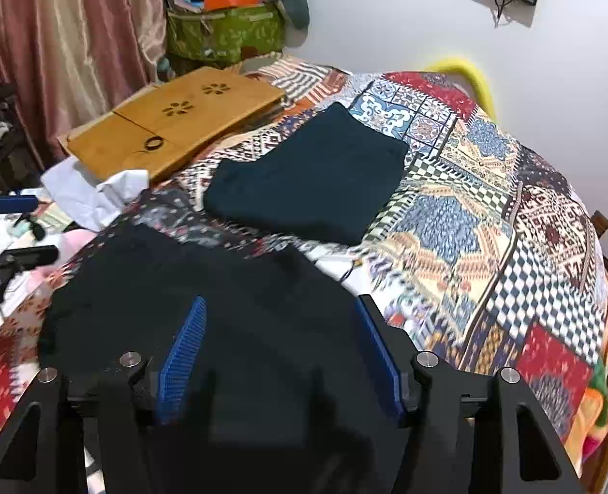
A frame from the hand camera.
Q1. What distance is the surface at (272, 322) from the camera at?
Options: 0.22 metres | 0.15 metres | 0.49 metres | 0.33 metres
A1. 0.22 metres

Q2. Which is farther from the spot the photo was taken from, the surface at (127, 328) or the surface at (409, 70)?
Options: the surface at (409, 70) | the surface at (127, 328)
A2. the surface at (409, 70)

Q3. Judging from the image, how far is the surface at (127, 328) from the surface at (409, 70)?
Options: 2.65 metres | 1.53 metres | 4.59 metres
A3. 1.53 metres

Q4. Please tell me the depth of the surface at (360, 379) as seen from the camera.
Options: 0.20 metres | 0.43 metres
A4. 0.20 metres

Q5. In terms of distance from the camera, by what margin does the surface at (50, 225) exceed the surface at (327, 410)?
Options: 0.31 metres | 0.64 metres | 2.63 metres | 1.29 metres
A5. 0.31 metres

Q6. Estimate how far from the lens the surface at (379, 223) is.
Options: 0.82 metres | 0.39 metres | 0.18 metres | 0.09 metres
A6. 0.39 metres

Q7. What's the 3D distance the surface at (272, 322) to the surface at (379, 223)?
Options: 0.22 metres | 0.06 metres | 0.12 metres
A7. 0.22 metres

